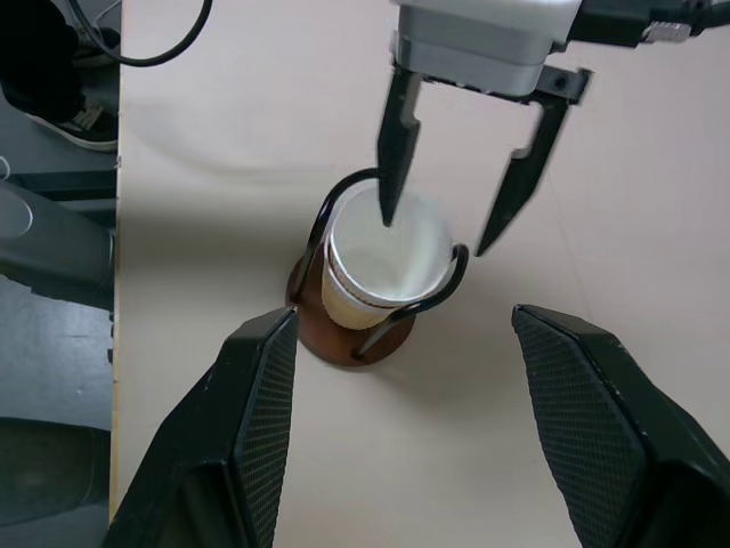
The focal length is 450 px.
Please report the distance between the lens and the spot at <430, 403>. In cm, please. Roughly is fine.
35 centimeters.

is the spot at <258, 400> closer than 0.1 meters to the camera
Yes.

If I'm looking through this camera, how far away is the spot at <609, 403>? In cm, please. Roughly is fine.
7 centimeters.

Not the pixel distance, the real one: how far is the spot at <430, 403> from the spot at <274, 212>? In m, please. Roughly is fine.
0.20 meters.

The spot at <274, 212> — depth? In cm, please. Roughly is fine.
38 centimeters.

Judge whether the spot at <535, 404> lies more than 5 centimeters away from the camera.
Yes.

